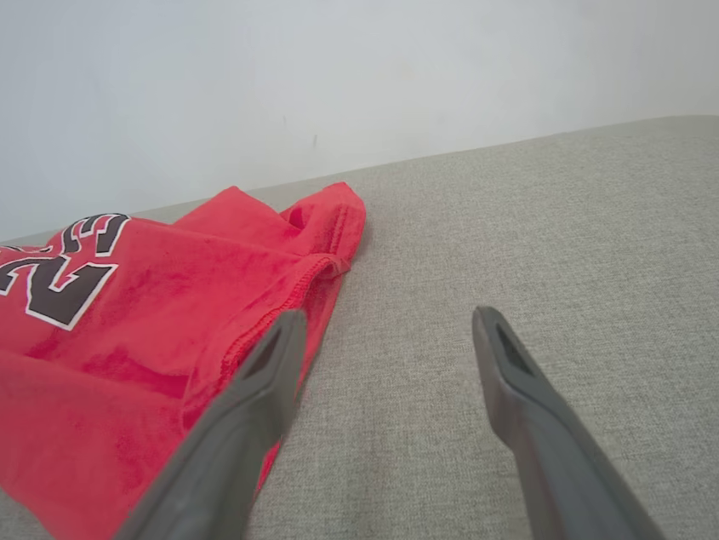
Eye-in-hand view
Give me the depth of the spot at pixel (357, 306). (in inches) 9 in
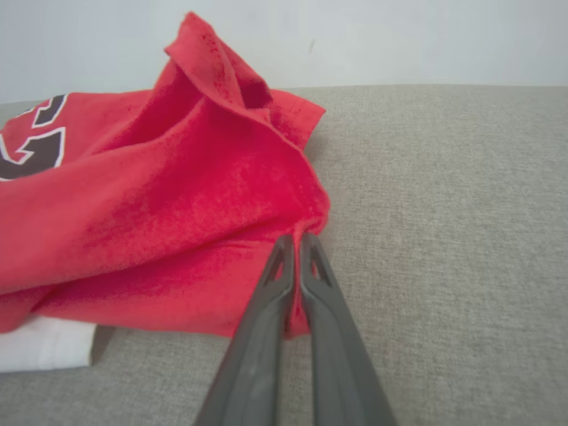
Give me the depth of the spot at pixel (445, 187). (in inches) 6 in
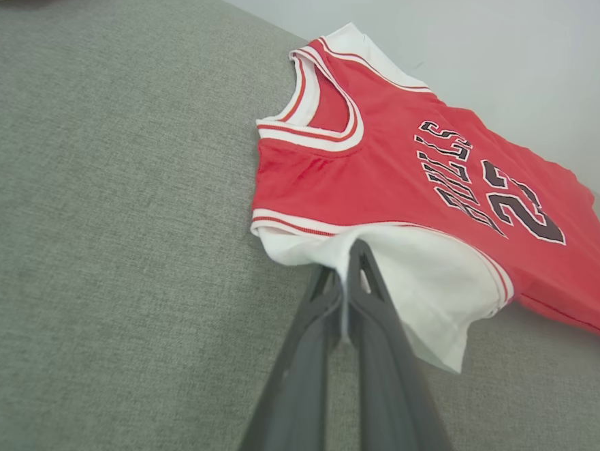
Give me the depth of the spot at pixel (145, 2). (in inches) 12 in
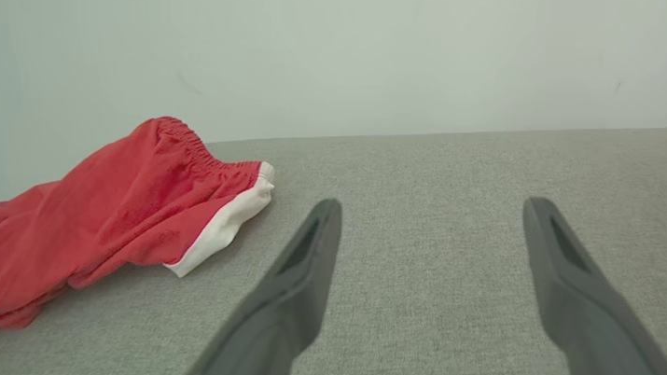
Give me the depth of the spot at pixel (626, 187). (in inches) 13 in
